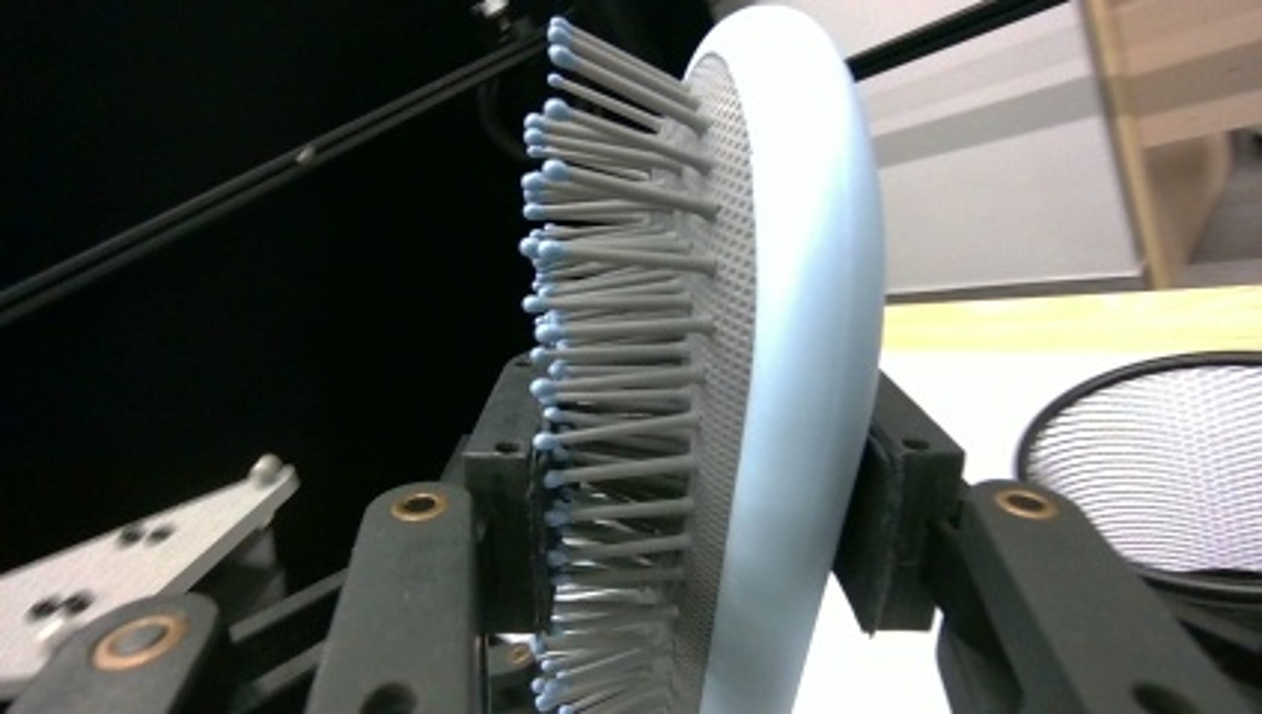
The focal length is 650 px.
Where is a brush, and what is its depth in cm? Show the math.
Location: (703, 245)
Endpoints: (543, 366), (876, 357)
Apparent size = √((876 − 543)² + (366 − 357)²) = 333 px
Physical size ≈ 4.0 cm
Distance = focal length × physical size ÷ apparent size = 650 × 4.0 ÷ 333 = 7.8 cm
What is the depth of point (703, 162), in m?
0.080
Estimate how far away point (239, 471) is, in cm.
107.4
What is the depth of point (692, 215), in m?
0.082
